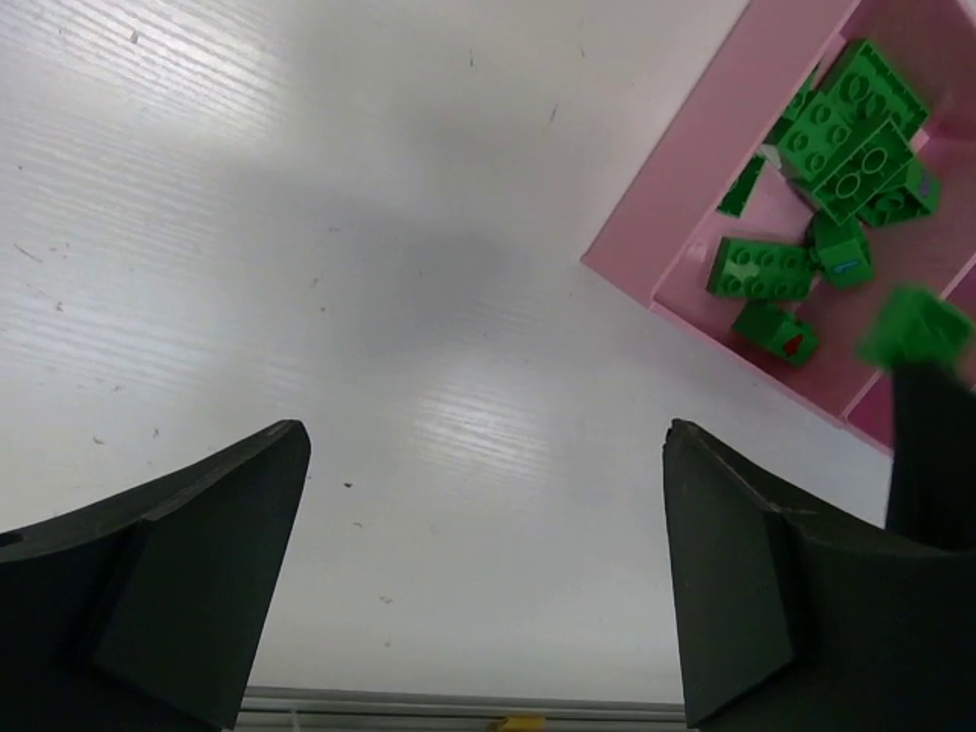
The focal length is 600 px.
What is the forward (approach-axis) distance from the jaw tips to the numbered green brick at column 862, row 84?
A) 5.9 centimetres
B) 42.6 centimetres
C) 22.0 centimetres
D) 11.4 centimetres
C)
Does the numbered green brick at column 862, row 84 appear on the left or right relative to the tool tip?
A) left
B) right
B)
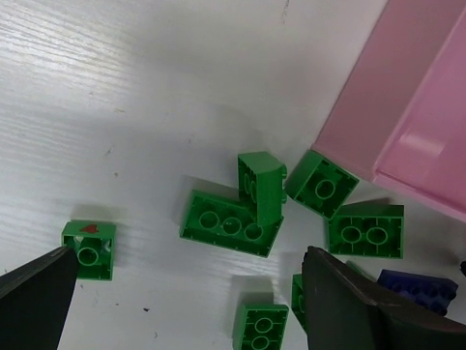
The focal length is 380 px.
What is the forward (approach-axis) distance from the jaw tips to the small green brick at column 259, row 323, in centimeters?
3.4 centimetres
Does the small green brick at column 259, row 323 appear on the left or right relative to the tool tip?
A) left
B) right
B)
